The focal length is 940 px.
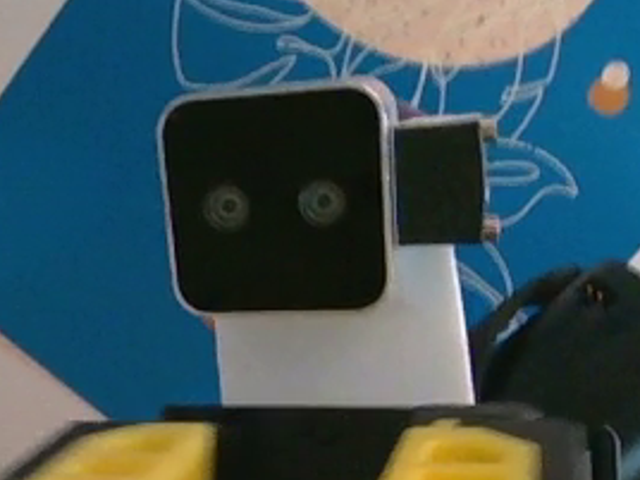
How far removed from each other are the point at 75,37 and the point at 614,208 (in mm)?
391

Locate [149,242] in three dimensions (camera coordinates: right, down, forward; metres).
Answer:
(-0.123, 0.002, 0.670)

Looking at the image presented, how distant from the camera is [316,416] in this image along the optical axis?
174mm

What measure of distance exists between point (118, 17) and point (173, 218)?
1.681 feet

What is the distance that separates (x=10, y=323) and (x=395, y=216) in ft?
1.814

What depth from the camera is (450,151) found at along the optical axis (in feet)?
0.576

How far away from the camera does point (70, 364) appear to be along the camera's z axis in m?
0.674

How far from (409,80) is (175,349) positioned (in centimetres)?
24.9

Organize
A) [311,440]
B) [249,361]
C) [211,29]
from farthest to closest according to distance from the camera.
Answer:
[211,29] → [249,361] → [311,440]

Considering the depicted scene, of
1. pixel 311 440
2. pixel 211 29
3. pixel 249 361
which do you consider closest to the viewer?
pixel 311 440

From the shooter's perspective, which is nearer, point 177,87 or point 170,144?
point 170,144

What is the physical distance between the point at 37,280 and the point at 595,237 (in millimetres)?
395

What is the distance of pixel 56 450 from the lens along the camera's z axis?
0.146m

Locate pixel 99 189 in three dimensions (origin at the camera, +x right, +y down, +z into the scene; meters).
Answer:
(-0.159, -0.036, 0.668)

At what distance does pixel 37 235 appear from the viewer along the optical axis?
2.194 ft

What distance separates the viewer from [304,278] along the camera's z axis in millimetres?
183

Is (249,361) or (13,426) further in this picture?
(13,426)

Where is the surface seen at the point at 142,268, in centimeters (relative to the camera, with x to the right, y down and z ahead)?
(-12.9, 2.1, 67.1)

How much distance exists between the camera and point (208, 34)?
0.664 meters

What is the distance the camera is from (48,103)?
66.4 cm

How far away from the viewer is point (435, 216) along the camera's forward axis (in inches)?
7.01

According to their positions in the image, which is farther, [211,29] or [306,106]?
[211,29]

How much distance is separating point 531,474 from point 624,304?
0.131 m
